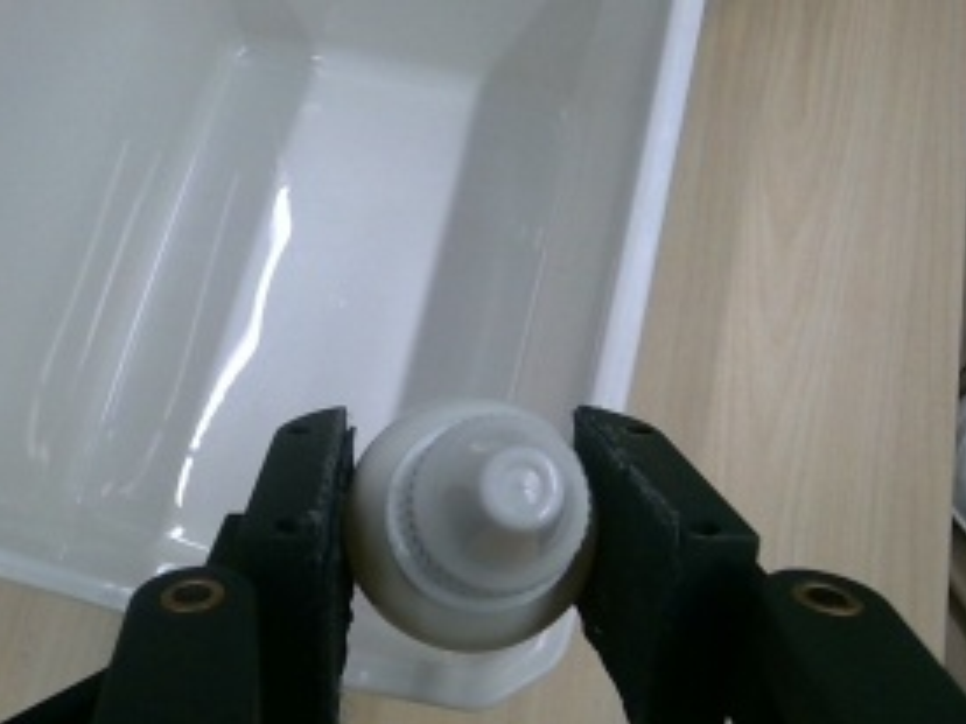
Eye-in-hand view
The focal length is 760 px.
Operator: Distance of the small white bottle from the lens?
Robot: About 0.081 m.
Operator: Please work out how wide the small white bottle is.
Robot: About 0.028 m.
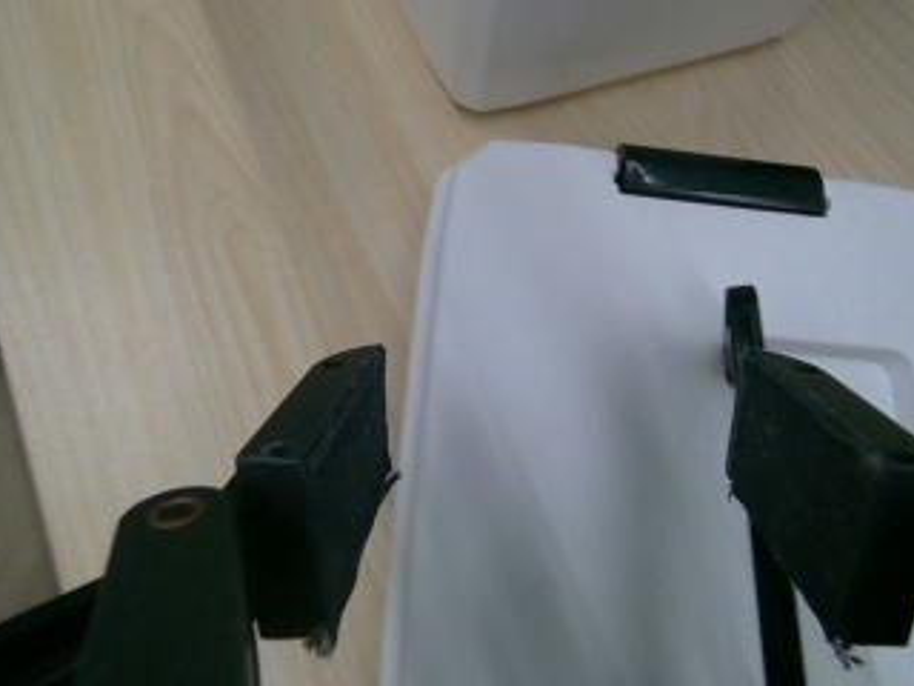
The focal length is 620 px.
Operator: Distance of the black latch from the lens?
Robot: About 0.192 m.
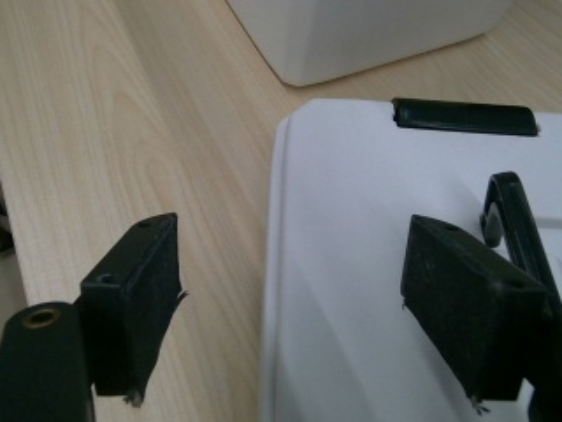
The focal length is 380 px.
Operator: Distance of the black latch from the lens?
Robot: About 0.179 m.
